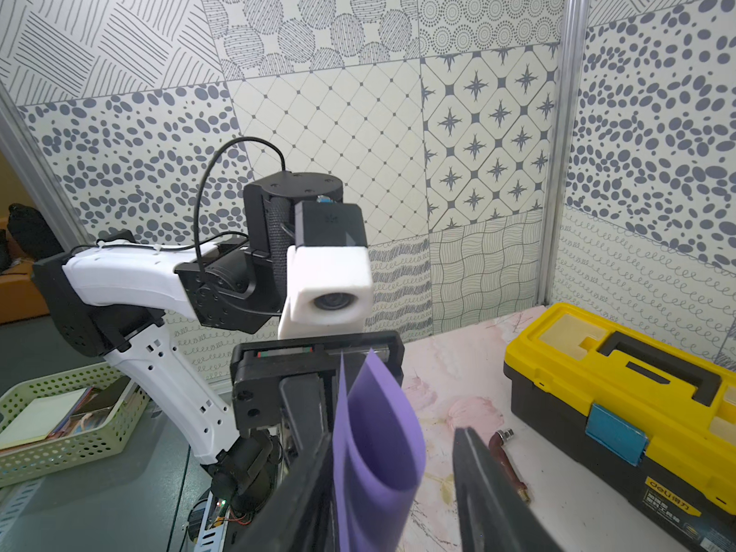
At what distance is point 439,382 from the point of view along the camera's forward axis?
0.693 m

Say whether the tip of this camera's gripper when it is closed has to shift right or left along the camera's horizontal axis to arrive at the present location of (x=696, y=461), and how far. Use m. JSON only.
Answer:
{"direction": "right", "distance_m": 0.374}

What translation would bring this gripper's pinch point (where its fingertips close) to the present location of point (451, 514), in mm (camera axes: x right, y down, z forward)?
(125, 298, 383)

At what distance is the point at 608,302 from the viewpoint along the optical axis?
668mm

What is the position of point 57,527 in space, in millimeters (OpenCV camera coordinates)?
(-526, 400, 575)

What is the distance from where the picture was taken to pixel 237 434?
0.504m

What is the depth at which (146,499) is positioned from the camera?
0.588 m

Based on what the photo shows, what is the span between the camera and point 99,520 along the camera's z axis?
0.574 m

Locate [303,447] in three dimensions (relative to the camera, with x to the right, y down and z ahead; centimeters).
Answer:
(-2.9, 7.4, 14.7)

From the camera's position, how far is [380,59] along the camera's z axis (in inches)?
22.55

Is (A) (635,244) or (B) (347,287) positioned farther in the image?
(A) (635,244)

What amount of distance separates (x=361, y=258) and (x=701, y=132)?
2.050 feet

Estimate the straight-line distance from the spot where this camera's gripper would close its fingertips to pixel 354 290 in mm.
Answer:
56

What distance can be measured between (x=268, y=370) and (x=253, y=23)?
22.84 inches

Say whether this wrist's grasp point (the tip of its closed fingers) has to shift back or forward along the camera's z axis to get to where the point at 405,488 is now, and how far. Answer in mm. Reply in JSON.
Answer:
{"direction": "back", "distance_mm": 24}

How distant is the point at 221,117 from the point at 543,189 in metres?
0.739

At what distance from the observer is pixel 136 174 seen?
0.600 meters

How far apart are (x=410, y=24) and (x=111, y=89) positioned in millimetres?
525

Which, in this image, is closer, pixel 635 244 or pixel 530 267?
pixel 635 244

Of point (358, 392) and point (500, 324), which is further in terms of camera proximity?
point (500, 324)

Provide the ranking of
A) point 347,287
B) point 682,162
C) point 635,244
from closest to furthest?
point 347,287, point 682,162, point 635,244

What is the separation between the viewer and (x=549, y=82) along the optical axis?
2.120ft

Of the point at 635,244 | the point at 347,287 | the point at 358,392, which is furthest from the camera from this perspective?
the point at 635,244

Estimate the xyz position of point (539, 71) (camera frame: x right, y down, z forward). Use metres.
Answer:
(0.373, -0.411, 0.634)

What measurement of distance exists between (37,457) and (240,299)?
0.718m

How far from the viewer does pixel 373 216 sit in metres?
0.700

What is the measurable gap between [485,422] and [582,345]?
23.1 cm
